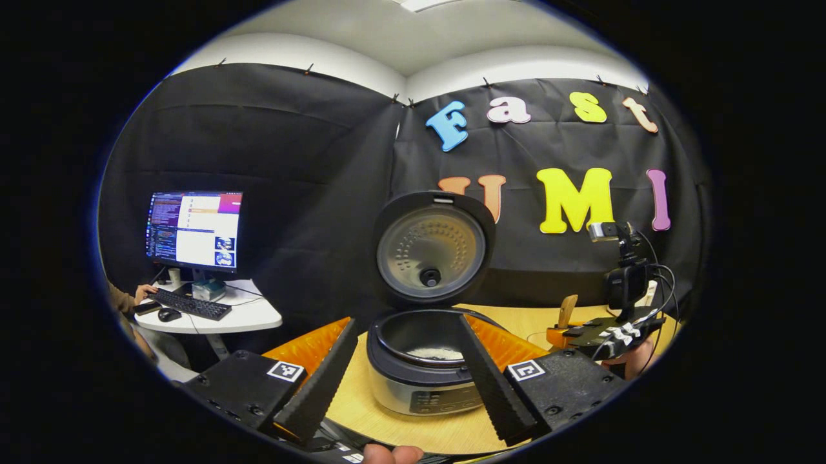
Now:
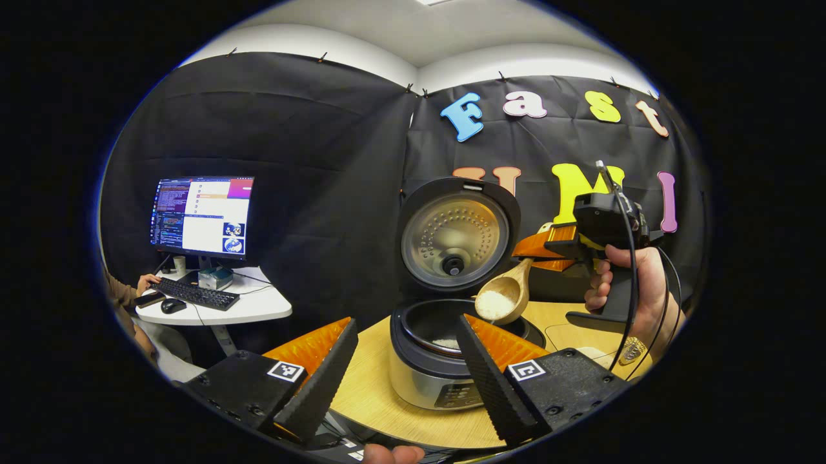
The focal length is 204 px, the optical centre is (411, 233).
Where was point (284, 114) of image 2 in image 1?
[272, 128]
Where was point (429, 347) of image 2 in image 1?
[403, 357]
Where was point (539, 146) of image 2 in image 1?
[523, 152]
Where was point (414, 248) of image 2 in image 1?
[391, 261]
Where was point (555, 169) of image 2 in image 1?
[540, 174]
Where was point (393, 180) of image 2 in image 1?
[379, 191]
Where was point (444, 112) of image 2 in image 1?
[429, 122]
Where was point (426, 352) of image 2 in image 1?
[400, 362]
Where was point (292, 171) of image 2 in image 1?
[280, 184]
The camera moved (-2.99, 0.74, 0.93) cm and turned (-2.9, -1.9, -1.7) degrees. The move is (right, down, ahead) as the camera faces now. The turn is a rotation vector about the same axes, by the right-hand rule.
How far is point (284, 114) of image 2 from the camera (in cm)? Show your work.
In image 1: (272, 128)
Lens distortion: too large to triangulate
Estimated depth ≈ 59.3 cm
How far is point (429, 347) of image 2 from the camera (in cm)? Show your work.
In image 1: (403, 357)
Lens distortion: too large to triangulate
Estimated depth ≈ 20.3 cm
